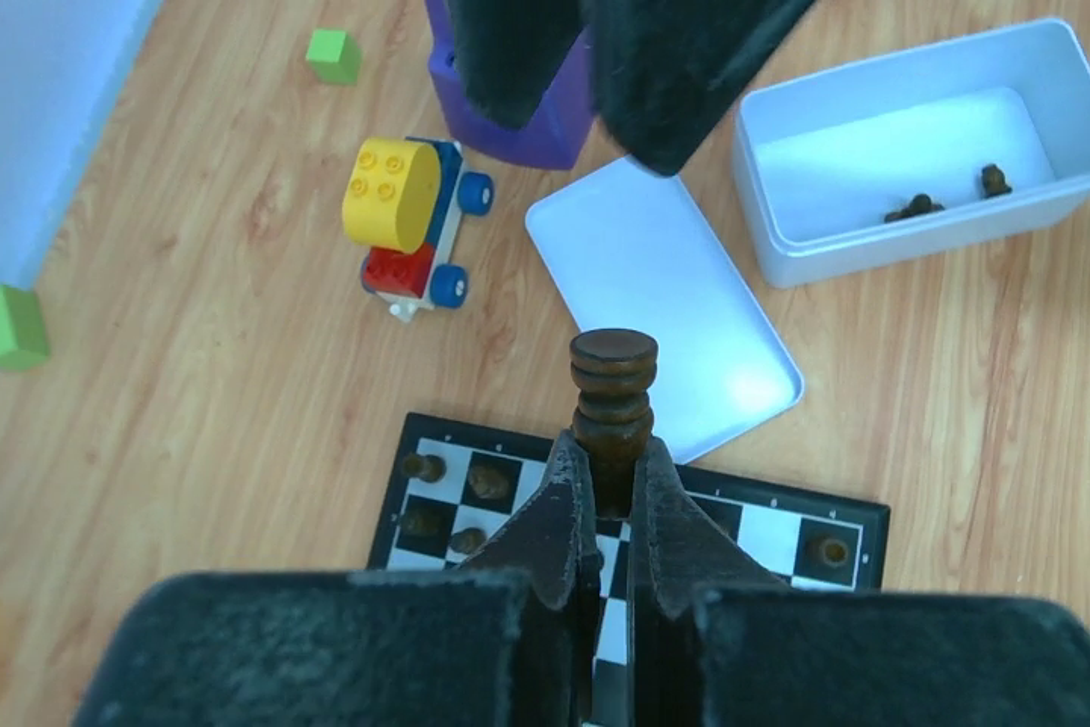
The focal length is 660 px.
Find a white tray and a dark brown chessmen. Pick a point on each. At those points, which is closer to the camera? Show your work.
White tray: at (636, 258), depth ≈ 41.3 cm
Dark brown chessmen: at (613, 352), depth ≈ 12.0 cm
Comparison: 12.0 < 41.3
Answer: dark brown chessmen
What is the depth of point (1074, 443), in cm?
36.6
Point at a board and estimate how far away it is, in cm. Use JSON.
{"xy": [769, 515], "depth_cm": 35.7}
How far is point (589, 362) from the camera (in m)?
0.119
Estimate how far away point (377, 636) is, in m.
0.032
